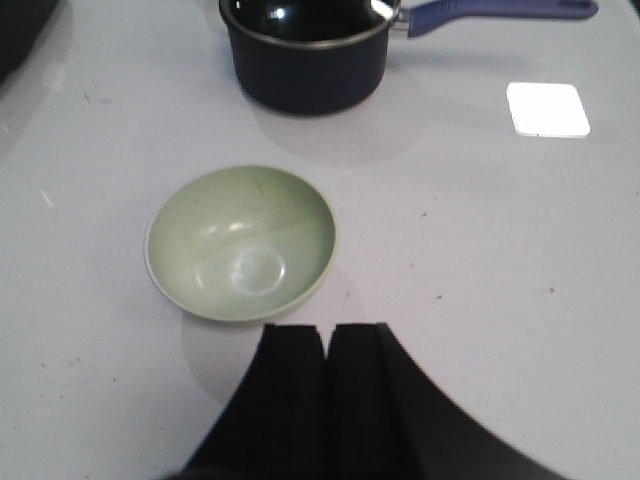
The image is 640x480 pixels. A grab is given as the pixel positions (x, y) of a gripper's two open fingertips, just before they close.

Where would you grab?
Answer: [[134, 248], [196, 250]]

